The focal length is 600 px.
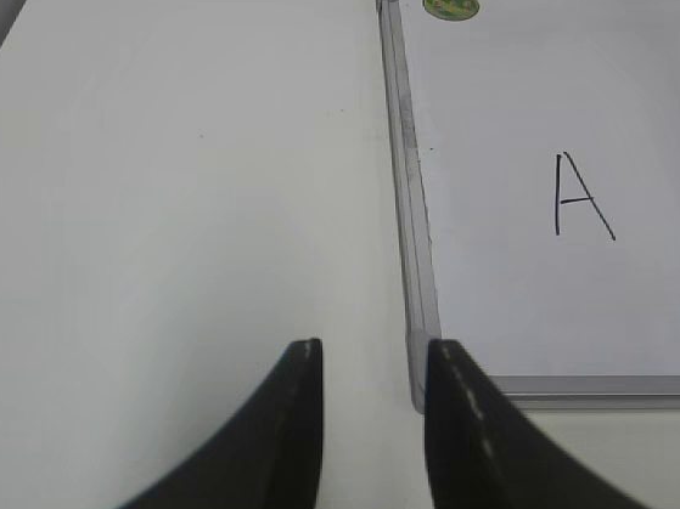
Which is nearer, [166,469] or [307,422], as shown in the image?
[307,422]

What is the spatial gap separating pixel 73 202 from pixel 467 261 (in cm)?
28.3

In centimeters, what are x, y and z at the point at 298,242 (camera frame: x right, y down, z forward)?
(-2.9, -0.9, 42.0)

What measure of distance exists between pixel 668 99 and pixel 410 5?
252mm

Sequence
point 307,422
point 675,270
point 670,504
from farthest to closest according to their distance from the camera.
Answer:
point 675,270, point 670,504, point 307,422

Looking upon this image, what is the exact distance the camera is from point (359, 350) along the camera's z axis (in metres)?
0.37

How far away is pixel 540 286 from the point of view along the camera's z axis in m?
0.40

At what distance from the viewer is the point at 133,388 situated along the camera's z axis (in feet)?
1.18

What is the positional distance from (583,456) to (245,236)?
0.25 m

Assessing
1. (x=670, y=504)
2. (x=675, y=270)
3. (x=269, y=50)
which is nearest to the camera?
(x=670, y=504)

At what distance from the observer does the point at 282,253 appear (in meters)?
0.41

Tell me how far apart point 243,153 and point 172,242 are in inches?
3.76

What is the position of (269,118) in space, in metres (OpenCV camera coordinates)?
(-0.058, -0.113, 0.491)

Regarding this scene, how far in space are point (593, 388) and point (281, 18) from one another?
1.391 ft

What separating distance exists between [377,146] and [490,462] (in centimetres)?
41.4

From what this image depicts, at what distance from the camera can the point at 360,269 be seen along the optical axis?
40.9 centimetres

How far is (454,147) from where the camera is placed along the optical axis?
0.47 m

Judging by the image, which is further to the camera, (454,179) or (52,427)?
(454,179)

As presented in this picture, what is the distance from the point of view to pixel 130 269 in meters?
0.41

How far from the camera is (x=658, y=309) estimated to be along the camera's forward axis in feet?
1.29

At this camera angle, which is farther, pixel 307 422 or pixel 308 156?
pixel 308 156

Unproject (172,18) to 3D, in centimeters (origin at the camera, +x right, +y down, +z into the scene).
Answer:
(-15.9, -22.4, 56.3)

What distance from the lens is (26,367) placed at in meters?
0.36
